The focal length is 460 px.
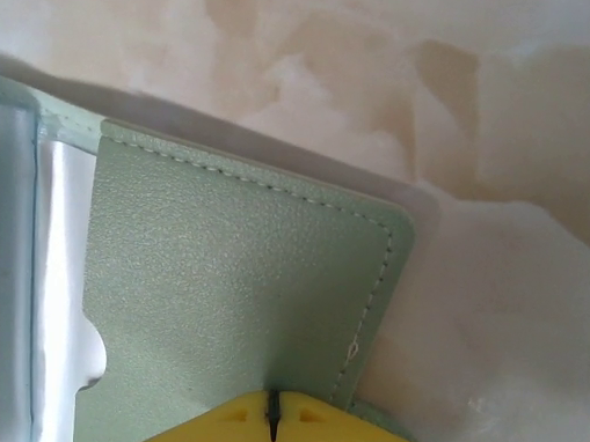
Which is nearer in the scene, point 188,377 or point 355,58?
point 355,58

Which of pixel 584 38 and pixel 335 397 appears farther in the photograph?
pixel 335 397

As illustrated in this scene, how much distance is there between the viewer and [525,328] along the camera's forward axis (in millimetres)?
79

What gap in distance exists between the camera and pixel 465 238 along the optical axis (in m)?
0.077

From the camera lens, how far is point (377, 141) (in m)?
0.077

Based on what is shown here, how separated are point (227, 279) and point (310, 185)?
0.024 meters

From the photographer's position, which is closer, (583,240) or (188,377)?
(583,240)

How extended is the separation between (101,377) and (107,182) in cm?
4.7

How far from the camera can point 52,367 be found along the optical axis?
106 mm

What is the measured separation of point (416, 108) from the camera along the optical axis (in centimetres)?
7.3

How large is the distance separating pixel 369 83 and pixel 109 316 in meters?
0.070

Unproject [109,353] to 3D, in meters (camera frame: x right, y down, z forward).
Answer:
(-0.042, 0.030, 0.099)

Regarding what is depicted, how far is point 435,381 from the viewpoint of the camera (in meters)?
0.086

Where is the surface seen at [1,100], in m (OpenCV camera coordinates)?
(-0.058, -0.024, 0.088)

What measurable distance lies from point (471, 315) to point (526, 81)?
0.039 m

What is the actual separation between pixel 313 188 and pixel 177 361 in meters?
0.048

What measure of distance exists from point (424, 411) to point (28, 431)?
101mm

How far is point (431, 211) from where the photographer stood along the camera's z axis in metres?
0.077

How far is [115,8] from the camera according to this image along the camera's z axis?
0.269ft

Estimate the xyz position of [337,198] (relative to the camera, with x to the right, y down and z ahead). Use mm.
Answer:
(7, -4, 78)

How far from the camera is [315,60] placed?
7.6 centimetres
